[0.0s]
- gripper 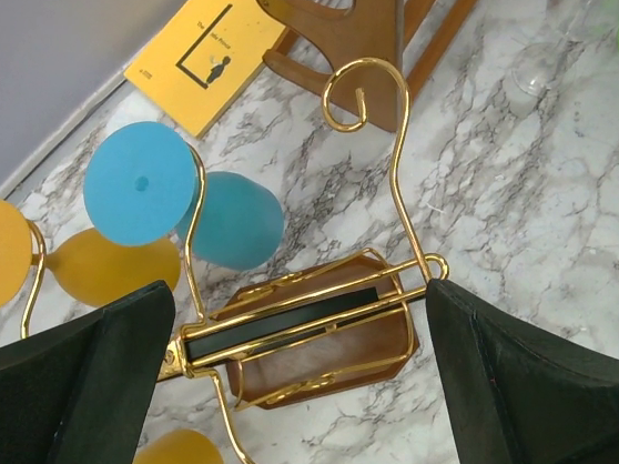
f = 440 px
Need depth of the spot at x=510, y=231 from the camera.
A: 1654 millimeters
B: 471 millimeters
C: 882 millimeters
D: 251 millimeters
B
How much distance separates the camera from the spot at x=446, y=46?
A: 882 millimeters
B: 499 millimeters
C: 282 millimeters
B
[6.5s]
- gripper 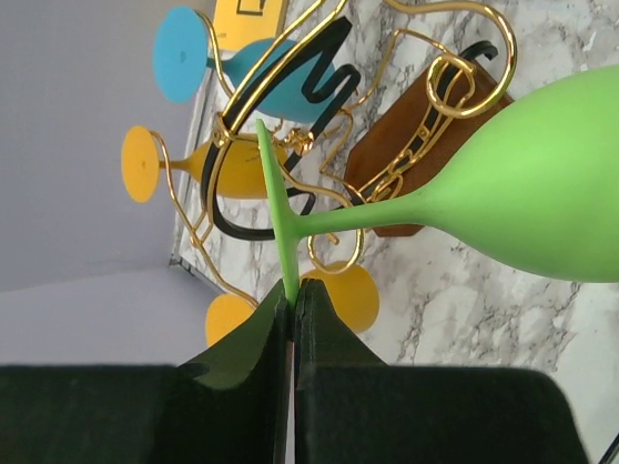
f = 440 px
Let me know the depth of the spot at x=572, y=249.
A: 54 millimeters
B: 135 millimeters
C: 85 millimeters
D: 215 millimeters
B
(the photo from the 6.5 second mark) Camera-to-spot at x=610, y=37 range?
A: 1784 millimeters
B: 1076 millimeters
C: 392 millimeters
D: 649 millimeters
C
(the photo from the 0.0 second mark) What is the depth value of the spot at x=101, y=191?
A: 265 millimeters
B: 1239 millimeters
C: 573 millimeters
A
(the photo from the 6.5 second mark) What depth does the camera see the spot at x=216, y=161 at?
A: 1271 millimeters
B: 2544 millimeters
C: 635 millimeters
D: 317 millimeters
D
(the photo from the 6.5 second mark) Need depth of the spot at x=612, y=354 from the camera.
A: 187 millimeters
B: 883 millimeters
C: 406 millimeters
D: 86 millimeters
C
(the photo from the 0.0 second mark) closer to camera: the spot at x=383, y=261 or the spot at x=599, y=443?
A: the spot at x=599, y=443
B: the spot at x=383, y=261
A
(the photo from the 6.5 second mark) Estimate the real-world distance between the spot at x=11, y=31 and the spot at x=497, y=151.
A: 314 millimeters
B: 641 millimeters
B
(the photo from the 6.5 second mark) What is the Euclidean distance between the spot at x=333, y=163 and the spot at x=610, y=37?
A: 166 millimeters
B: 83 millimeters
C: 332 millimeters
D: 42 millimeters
C
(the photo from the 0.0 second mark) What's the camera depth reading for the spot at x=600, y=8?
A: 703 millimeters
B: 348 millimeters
B
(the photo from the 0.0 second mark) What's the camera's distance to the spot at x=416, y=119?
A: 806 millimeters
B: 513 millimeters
B
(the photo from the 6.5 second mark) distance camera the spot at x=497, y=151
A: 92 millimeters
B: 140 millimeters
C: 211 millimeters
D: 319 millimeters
B
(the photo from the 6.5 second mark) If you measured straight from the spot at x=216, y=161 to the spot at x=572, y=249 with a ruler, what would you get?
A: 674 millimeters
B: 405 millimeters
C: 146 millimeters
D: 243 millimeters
D
